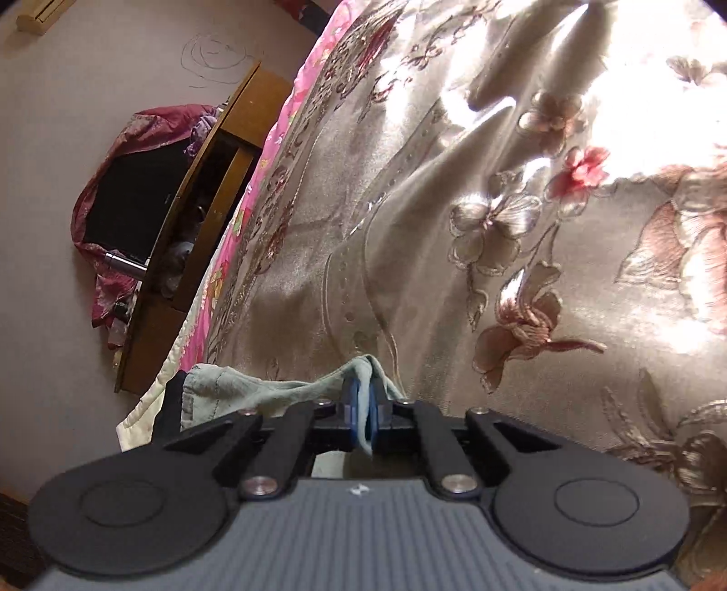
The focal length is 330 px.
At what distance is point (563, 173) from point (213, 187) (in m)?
1.227

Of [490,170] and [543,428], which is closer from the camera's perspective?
[543,428]

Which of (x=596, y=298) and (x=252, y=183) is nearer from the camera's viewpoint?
(x=596, y=298)

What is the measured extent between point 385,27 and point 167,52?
5.393 feet

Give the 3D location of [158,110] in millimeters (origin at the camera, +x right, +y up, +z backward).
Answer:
(-902, 887, -1153)

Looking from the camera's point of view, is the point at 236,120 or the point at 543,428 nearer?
the point at 543,428

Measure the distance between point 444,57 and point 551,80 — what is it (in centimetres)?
12.4

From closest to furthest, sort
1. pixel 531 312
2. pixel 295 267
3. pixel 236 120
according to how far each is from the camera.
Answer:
1. pixel 531 312
2. pixel 295 267
3. pixel 236 120

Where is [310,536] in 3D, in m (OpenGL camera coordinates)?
(-0.008, -0.036, -0.045)

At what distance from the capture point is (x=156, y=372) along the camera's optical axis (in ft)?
3.359

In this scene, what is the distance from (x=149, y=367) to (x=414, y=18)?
3.986 feet

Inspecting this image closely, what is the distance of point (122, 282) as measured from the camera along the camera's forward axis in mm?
1104

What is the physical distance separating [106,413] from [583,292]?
6.016 ft

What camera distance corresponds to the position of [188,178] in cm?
99.5

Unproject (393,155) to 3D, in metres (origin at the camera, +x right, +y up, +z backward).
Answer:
(0.025, 0.107, -0.224)

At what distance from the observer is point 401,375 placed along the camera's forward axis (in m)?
0.156

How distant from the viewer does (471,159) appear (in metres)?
0.169

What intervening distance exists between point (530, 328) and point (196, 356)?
56.1 centimetres

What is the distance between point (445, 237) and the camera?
0.166 meters

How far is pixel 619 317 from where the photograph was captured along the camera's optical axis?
85 millimetres

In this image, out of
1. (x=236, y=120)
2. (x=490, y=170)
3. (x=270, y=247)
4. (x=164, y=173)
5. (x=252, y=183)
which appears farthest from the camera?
(x=164, y=173)

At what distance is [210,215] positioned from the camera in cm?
104.7

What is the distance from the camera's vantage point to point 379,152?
24.2 cm
